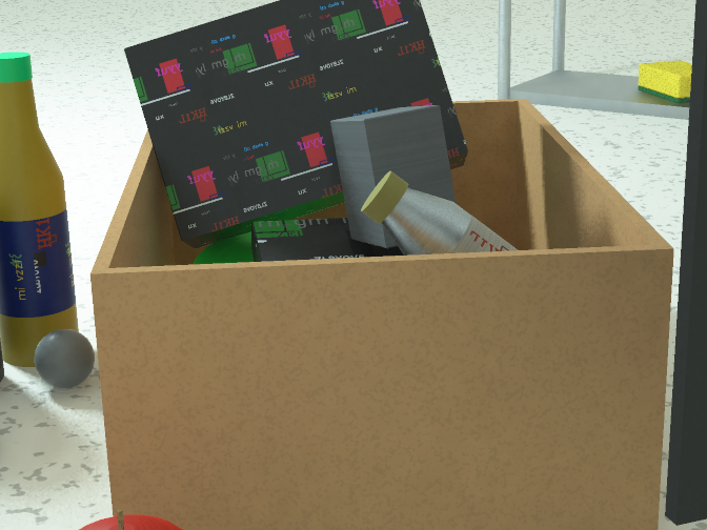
What's the spatial distance between the bottle at pixel [25, 218] and the ball at pixel [64, 358] in m? Digits only.
0.109

From the camera, how far is the ball at pixel [64, 358] in m? Digits only.
0.913

Of the box at pixel [387, 149] and the bottle at pixel [25, 218], which lies nearer to the camera?
box

At what distance from the camera does point [411, 299] appear in m? Digits only.
0.666

For the log: distance between the box at pixel [387, 149] and point [460, 93] in m? Digits only.
1.163

Quick one: point [362, 403] or point [7, 369], which is farther out from the camera?
point [7, 369]

Does point [460, 93] or point [433, 497] sit farther from the camera?
point [460, 93]

